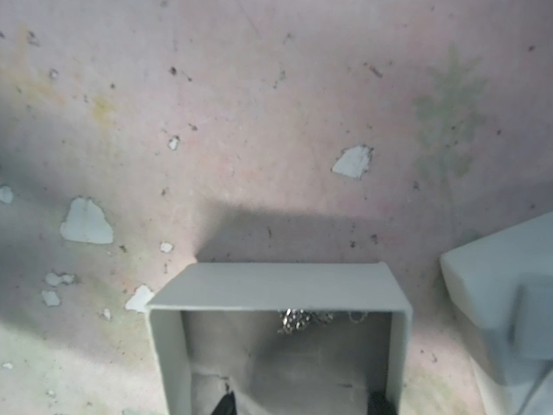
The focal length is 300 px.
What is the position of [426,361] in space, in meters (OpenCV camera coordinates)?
(0.059, 0.056, 0.109)

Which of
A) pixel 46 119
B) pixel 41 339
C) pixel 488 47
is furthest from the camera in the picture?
pixel 41 339

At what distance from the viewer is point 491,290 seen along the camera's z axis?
0.265 ft

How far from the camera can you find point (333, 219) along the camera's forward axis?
103mm

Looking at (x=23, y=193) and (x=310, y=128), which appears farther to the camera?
(x=23, y=193)

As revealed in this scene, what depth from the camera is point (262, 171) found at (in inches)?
4.08

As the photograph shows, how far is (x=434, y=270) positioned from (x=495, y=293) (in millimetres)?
23

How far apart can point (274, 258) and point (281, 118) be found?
45 millimetres

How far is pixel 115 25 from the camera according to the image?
0.101 meters

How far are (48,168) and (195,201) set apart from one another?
0.055 meters

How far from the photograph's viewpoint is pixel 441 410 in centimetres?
11.3

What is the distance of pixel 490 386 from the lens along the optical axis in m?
0.093

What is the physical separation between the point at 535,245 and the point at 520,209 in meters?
0.015

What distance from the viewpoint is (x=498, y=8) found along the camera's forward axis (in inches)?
3.31

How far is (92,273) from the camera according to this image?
0.123 metres

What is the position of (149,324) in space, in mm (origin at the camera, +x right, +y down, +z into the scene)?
(-36, 32, 86)

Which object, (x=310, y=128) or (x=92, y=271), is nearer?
(x=310, y=128)
